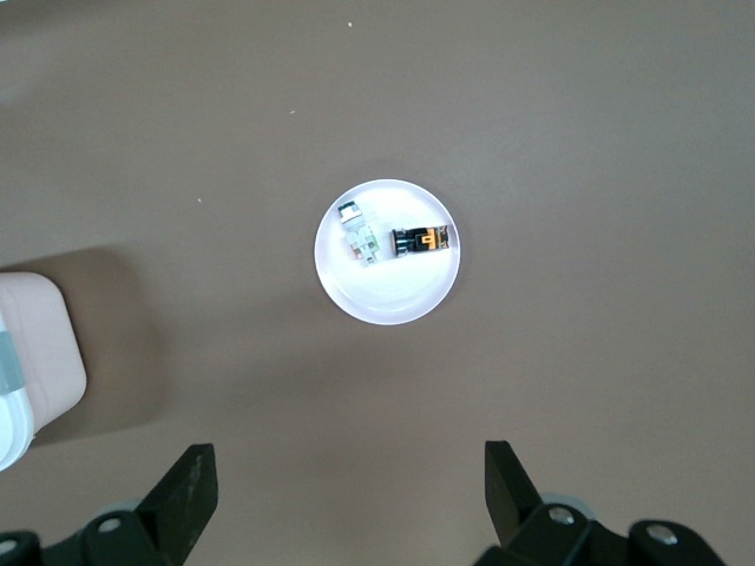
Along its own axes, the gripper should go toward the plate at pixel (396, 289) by thirty-seven millimetres right and three millimetres up.
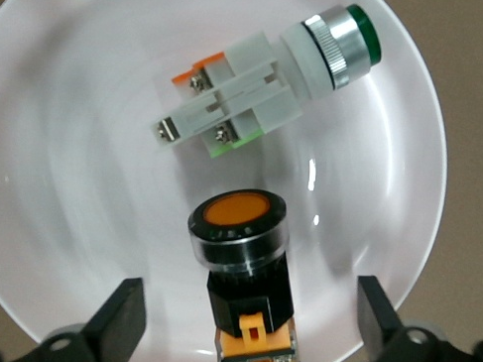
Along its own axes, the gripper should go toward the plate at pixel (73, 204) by seventy-four millimetres left and thirty-six millimetres up.
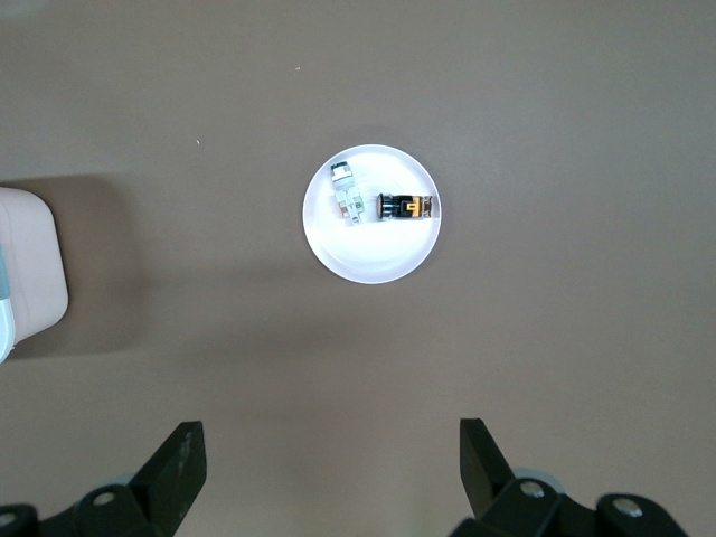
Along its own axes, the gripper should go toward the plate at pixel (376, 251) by thirty-seven millimetres right and thirty-five millimetres up.
